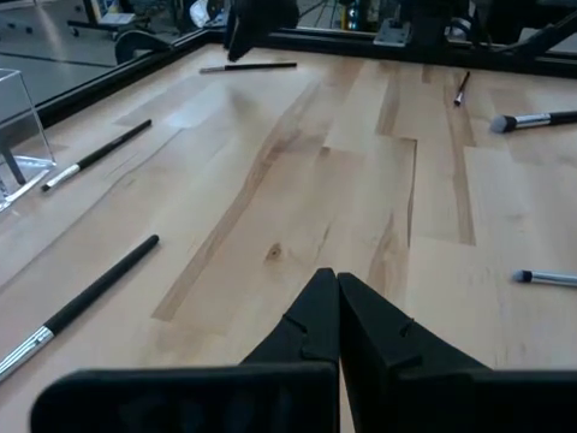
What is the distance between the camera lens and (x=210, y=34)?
67.0 cm

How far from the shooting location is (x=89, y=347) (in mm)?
195

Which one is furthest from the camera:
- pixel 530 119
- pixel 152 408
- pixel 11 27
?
pixel 11 27

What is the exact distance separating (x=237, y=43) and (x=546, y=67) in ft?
1.47

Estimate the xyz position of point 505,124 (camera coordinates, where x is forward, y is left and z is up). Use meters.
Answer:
(0.393, -0.225, 0.095)

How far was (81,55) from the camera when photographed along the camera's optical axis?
337.6 cm

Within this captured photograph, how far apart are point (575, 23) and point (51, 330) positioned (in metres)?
0.70

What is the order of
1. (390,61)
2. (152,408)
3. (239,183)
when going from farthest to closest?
(390,61), (239,183), (152,408)

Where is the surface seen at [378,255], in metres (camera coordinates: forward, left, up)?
(0.248, -0.058, -0.025)

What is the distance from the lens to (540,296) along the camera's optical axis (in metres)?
0.22

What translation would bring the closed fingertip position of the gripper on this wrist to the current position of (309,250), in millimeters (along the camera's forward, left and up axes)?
(144, 1, -2)

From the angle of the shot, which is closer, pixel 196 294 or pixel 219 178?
pixel 196 294

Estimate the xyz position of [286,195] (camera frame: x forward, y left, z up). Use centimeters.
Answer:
(30.3, 0.1, 1.6)

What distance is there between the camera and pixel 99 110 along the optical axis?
439 mm

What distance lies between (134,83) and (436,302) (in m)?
0.46

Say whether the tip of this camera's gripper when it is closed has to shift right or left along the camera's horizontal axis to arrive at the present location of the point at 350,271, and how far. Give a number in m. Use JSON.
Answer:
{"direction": "right", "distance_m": 0.023}

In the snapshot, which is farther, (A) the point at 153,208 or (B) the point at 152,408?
(A) the point at 153,208

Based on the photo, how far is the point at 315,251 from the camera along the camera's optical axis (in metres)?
0.25

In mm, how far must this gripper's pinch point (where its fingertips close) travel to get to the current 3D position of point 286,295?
117

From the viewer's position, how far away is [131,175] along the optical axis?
0.33 meters

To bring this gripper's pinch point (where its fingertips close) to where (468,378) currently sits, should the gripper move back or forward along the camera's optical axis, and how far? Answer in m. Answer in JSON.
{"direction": "back", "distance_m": 0.070}

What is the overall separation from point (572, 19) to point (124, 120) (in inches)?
23.86

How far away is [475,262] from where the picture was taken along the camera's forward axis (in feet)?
0.80

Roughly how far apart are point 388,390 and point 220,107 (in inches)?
16.69

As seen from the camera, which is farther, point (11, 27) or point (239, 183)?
point (11, 27)

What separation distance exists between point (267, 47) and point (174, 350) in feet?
1.90

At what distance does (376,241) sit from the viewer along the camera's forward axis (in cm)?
25.9
